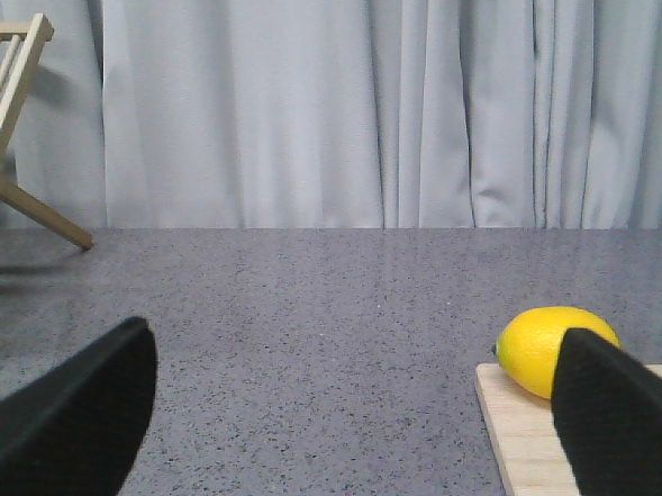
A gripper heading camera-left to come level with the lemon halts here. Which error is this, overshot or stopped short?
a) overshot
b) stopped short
a
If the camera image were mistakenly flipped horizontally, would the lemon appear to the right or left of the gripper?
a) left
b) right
a
